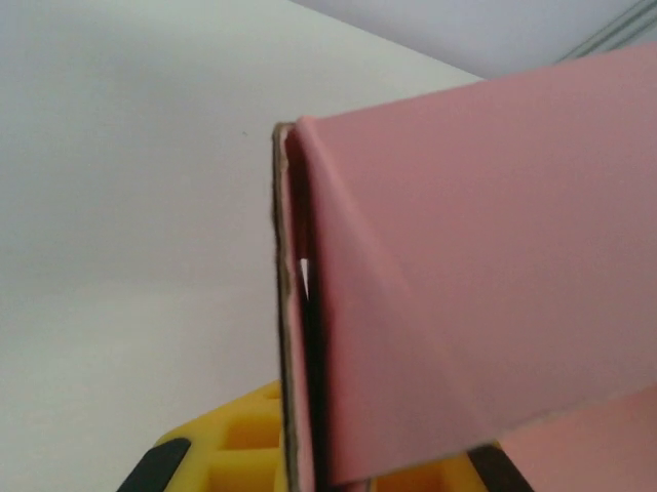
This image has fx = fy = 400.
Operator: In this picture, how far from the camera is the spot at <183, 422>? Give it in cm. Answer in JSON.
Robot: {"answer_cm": 20.5}
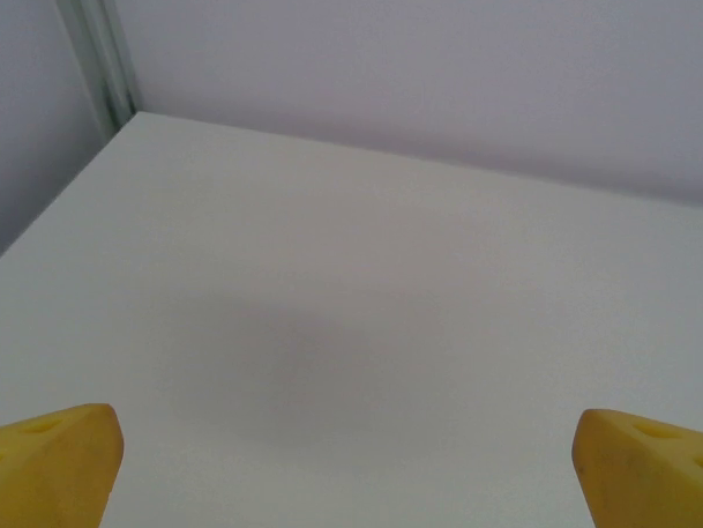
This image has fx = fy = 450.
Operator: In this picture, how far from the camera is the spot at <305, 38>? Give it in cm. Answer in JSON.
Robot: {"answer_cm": 40.4}
